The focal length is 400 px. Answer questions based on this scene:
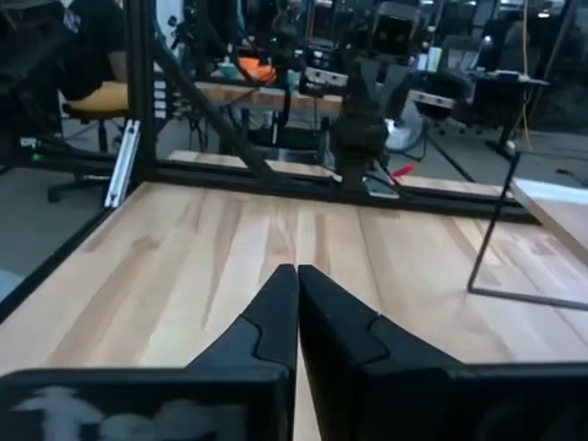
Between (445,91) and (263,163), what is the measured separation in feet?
1.086

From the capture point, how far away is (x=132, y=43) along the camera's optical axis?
1.947 ft

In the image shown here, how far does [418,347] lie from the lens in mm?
65

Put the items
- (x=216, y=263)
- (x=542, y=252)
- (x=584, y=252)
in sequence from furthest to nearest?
(x=542, y=252) > (x=216, y=263) > (x=584, y=252)

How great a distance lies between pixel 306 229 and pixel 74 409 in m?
0.564

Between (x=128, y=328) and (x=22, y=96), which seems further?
(x=22, y=96)

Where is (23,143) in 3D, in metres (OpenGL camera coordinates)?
(-0.482, 0.137, -0.673)

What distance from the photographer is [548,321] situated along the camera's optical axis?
1.530 feet

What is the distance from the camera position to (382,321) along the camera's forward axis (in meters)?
0.074

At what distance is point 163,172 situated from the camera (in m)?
0.690

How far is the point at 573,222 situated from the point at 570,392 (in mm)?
380

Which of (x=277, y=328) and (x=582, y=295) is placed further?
(x=582, y=295)

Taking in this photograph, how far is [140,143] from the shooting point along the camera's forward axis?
0.652m

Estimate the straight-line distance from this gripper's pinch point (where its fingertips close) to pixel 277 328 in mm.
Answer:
41

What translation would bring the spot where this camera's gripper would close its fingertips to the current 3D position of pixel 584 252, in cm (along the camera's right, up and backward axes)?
(21.3, -0.6, -19.9)

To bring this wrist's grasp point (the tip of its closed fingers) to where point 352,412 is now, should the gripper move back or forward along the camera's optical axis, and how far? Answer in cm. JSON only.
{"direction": "back", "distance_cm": 4.6}

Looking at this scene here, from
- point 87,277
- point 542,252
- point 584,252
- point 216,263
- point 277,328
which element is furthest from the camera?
point 542,252

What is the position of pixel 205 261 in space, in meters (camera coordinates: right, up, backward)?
(-0.111, -0.051, -0.489)

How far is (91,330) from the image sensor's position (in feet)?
1.184

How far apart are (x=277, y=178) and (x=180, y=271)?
294mm

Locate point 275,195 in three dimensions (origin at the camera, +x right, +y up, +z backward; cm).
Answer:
(-3.5, 4.4, -69.6)

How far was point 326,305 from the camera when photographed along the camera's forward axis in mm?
80

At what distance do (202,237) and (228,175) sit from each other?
0.705 feet

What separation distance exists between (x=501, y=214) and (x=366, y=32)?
42.5cm

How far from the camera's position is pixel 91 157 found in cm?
70.3

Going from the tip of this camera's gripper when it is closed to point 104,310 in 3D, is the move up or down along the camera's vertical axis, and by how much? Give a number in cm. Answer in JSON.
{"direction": "down", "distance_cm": 7.2}
